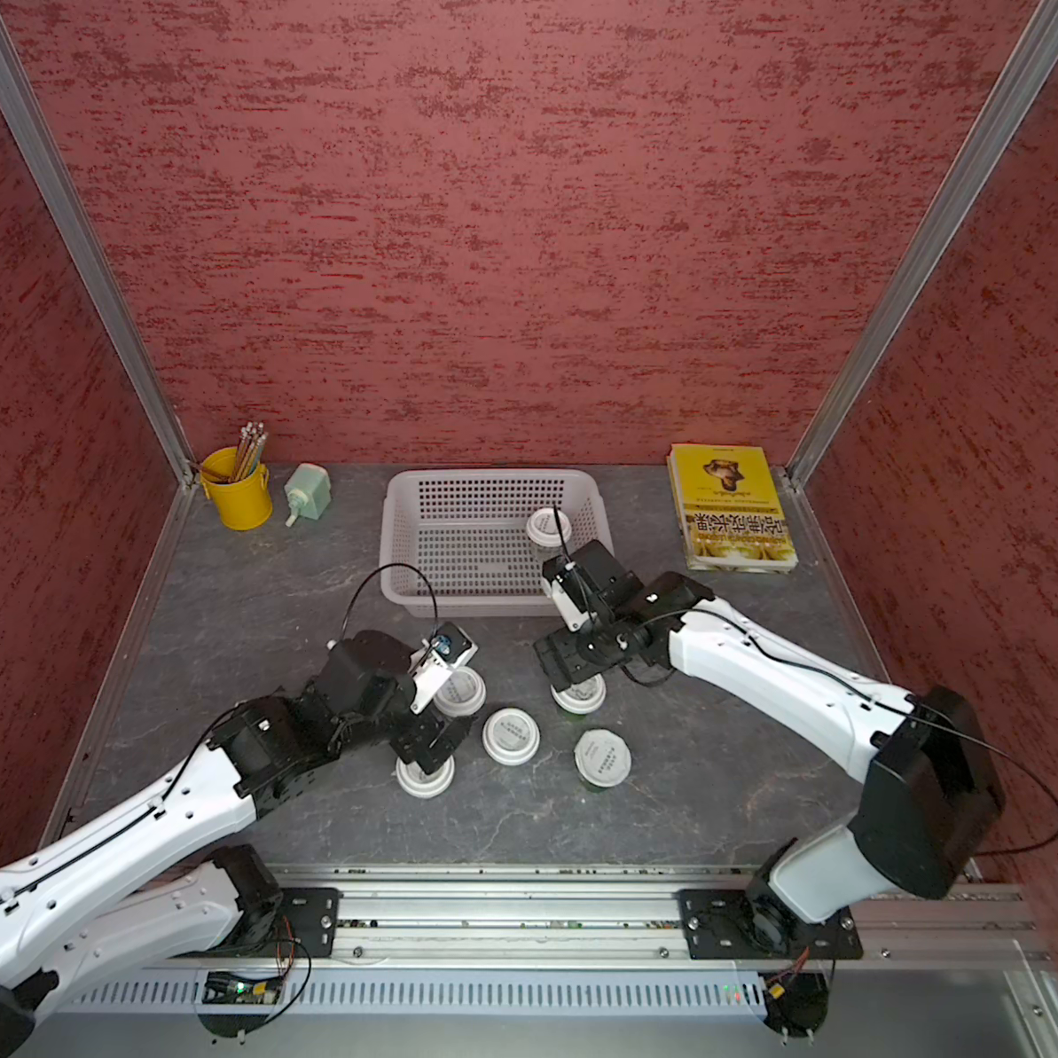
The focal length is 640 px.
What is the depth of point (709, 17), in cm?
72.0
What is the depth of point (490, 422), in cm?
119.1
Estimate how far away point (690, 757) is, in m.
0.89
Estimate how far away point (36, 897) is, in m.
0.42
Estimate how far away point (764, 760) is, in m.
0.89
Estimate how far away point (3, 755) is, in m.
0.79
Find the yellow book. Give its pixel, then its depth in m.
(728, 502), 1.145 m
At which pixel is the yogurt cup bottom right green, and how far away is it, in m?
(602, 756), 0.822 m
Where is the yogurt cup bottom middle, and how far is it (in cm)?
(511, 736), 83.7 cm
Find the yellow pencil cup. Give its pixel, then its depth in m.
(244, 504), 1.101 m
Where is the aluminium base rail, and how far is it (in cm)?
(921, 920), 77.6 cm
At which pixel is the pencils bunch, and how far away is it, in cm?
(251, 441), 103.6 cm
